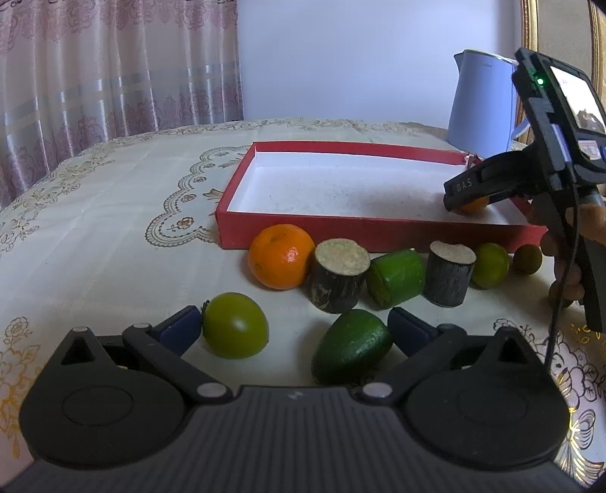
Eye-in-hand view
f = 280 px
1. What is the depth value of the surface at (155, 71)?
A) 0.229 metres
B) 0.771 metres
C) 0.125 metres
D) 0.421 metres
B
2. What is the depth value of the surface at (489, 155)?
A) 0.850 metres
B) 0.262 metres
C) 0.472 metres
C
3. What is the depth value of the surface at (410, 368)?
A) 0.205 metres
B) 0.118 metres
C) 0.068 metres
C
4. What is the depth value of the surface at (383, 208)?
A) 0.743 metres
B) 0.274 metres
C) 1.224 metres
D) 0.451 metres
B
